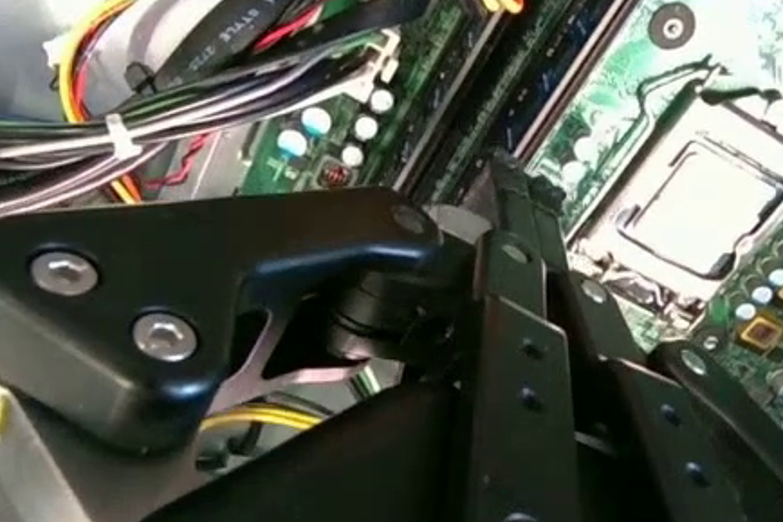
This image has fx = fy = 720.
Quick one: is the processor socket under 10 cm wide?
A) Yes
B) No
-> A
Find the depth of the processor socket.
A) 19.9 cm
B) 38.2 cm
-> A
